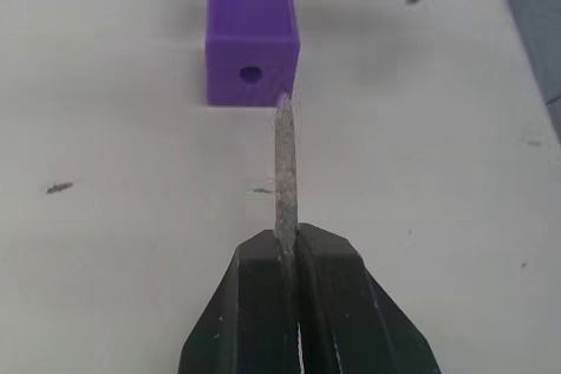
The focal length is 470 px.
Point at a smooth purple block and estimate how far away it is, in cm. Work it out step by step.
Location: (253, 59)
Opposite edges: (206, 45), (299, 45)
Apparent size = 299 - 206 = 93 px
Physical size ≈ 2.8 cm
Depth = focal length * physical size / apparent size = 470 * 2.8 / 93 = 14.2 cm
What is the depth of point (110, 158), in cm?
14.5
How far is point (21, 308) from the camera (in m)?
0.117
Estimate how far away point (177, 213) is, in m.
0.135
